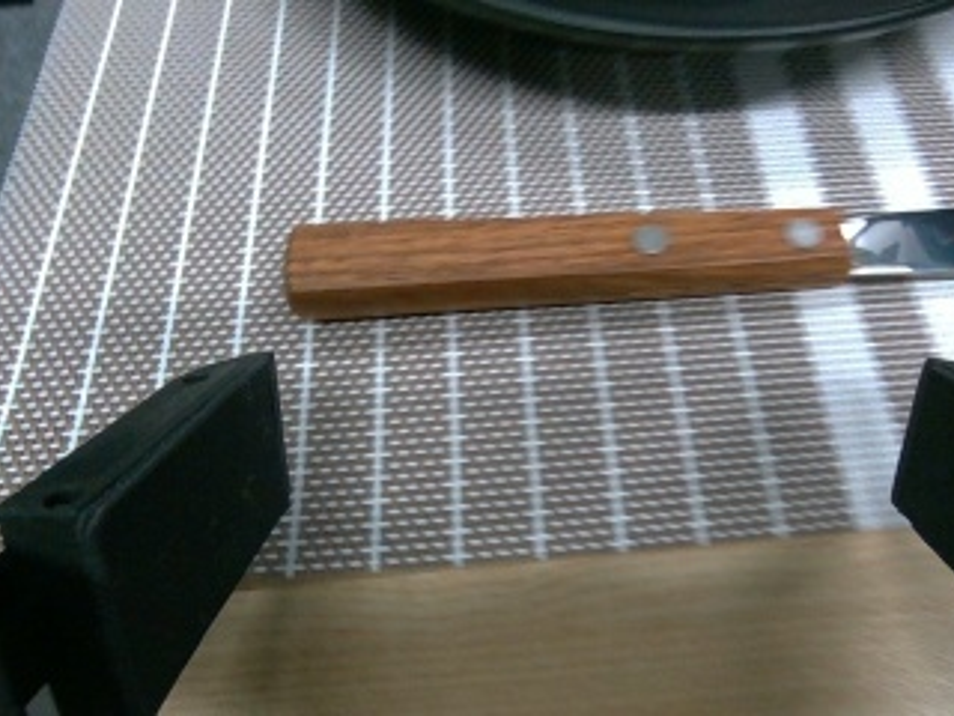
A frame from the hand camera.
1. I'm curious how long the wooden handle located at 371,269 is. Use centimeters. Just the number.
9.5
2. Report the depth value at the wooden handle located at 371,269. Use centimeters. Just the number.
10.6
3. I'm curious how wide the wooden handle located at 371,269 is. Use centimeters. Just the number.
1.4
